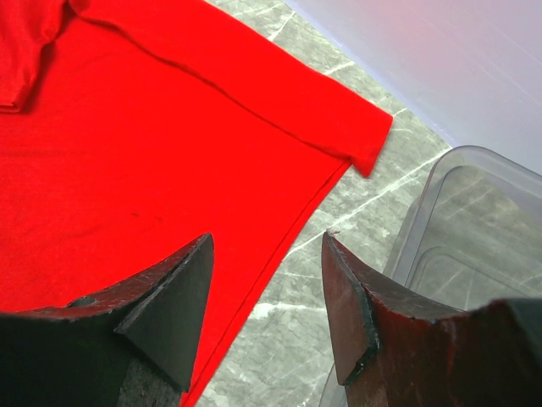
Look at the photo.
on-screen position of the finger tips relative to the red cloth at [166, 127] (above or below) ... below
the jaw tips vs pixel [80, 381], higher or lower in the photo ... higher
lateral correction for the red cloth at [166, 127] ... left
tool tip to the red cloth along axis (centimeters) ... 19.3
